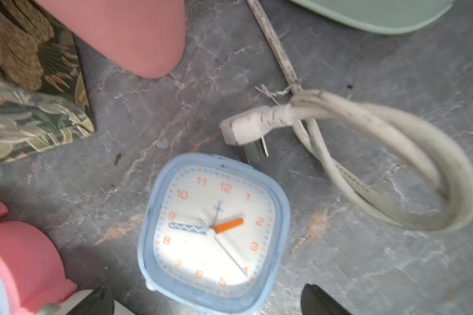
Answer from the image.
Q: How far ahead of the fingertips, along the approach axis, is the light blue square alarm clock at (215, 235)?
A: Around 4.4 cm
